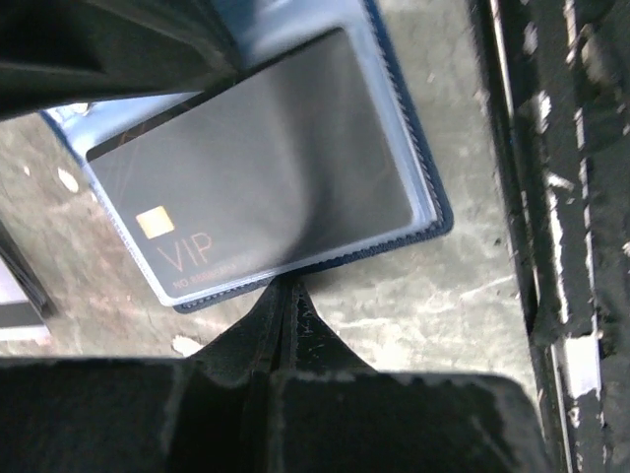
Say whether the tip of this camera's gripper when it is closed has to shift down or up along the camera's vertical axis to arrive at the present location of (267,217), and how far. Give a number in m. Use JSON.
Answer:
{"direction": "up", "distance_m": 0.024}

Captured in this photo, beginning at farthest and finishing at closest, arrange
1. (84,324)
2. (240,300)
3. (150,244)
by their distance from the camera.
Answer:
1. (84,324)
2. (240,300)
3. (150,244)

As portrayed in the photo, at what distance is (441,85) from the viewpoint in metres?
0.111

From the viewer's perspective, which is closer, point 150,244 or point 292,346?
point 292,346

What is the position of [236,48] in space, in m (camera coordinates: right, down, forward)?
(-0.019, -0.046, 0.104)

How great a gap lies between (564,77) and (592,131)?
0.055ft

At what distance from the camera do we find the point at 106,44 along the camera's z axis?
0.253 ft

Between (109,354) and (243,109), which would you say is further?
(109,354)

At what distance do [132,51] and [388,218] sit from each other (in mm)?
76

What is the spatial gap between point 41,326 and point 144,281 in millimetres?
52

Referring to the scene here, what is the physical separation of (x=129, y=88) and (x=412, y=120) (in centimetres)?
7.0

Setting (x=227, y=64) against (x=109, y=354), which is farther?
(x=109, y=354)

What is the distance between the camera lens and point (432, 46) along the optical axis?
10.7cm

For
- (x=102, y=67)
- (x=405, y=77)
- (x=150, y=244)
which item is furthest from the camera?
(x=150, y=244)

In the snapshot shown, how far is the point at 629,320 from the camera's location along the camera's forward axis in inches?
5.36

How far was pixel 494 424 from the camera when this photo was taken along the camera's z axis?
3.1 cm

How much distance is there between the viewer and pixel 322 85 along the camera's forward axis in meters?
0.107

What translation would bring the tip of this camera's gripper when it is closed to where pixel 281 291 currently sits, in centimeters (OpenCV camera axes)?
(-0.1, -0.2, -2.3)

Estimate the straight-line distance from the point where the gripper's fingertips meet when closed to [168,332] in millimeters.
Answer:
61

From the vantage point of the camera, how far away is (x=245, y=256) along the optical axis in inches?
5.29

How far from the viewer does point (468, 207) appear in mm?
127

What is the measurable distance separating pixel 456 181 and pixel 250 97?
63 millimetres

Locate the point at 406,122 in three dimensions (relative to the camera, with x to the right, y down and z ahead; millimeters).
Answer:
(24, -30, 112)

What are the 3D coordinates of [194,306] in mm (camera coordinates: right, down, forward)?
(-46, 27, 162)

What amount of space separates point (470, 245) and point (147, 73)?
10.2cm

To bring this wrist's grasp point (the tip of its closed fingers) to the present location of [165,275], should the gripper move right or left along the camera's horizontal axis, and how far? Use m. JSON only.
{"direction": "left", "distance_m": 0.041}

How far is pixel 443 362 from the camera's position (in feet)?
0.520
